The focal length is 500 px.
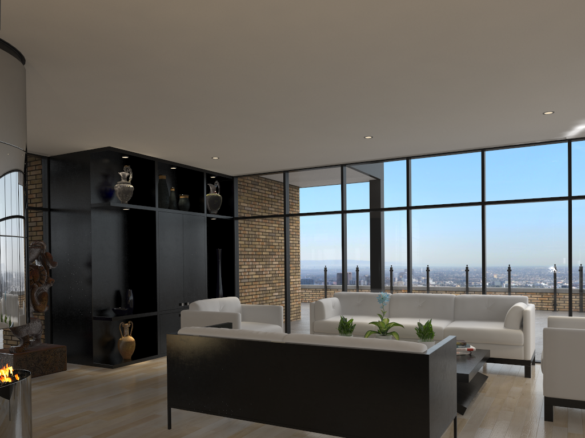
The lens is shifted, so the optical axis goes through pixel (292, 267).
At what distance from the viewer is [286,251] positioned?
7.96 meters

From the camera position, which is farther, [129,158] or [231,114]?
[129,158]

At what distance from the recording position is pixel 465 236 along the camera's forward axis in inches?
264

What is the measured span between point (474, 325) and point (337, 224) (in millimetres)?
2587

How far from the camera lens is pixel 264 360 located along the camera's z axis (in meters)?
3.49

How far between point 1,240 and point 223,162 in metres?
4.39

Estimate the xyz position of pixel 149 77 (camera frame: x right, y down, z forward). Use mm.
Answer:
(-1103, -1468, 3902)

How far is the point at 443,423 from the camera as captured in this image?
3273 mm

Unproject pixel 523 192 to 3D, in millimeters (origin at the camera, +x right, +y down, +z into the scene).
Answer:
(2908, -942, 6345)

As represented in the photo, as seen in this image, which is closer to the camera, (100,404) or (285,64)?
(285,64)

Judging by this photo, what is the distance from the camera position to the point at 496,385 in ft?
17.0

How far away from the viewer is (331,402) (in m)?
3.25

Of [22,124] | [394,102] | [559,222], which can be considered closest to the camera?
[22,124]

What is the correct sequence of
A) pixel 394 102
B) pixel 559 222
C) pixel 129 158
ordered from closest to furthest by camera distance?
pixel 394 102
pixel 559 222
pixel 129 158

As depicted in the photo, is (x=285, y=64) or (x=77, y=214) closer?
(x=285, y=64)

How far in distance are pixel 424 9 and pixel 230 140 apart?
3406 mm

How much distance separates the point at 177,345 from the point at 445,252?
425cm

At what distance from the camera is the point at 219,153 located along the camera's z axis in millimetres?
6627

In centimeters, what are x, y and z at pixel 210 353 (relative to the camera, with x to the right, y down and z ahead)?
(-60, 64, 372)

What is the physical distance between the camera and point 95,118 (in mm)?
4992

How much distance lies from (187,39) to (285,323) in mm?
5329

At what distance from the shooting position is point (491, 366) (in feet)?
19.9

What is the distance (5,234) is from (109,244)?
3.43 meters
